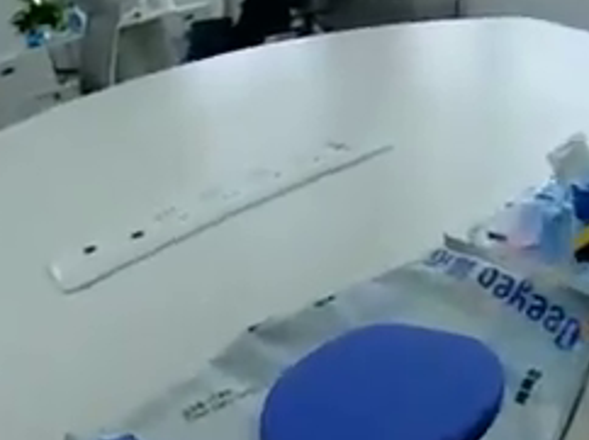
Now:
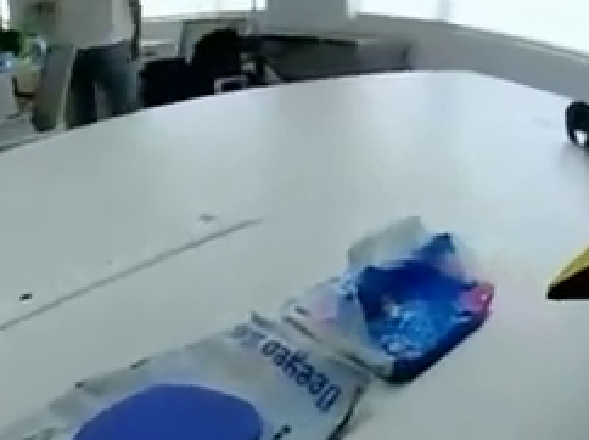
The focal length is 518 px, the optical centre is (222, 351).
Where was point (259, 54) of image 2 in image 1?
[307, 10]
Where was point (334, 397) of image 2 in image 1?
[576, 333]
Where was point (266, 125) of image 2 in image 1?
[349, 66]
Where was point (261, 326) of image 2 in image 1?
[464, 252]
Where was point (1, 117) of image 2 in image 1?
[43, 93]
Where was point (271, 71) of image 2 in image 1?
[318, 27]
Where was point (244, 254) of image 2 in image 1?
[393, 179]
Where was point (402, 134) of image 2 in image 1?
[499, 70]
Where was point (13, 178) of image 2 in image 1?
[84, 125]
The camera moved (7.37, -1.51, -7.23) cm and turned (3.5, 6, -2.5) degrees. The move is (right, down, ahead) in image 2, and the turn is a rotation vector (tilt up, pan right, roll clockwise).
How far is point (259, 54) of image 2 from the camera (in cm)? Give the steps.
In image 1: (307, 10)
Lens distortion: too large to triangulate
Depth ≈ 250.0 cm
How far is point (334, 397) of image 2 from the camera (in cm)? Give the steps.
In image 1: (576, 333)
Lens distortion: too large to triangulate
Depth ≈ 27.7 cm
